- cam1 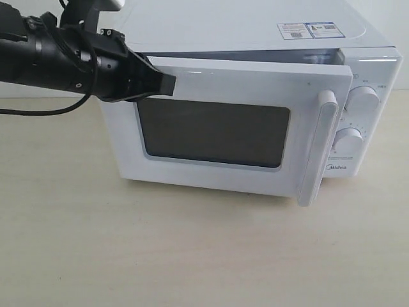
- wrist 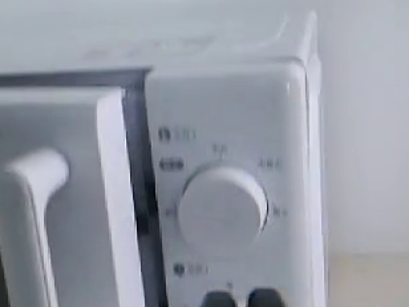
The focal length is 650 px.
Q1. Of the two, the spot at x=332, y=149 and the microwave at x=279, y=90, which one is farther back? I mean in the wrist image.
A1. spot at x=332, y=149

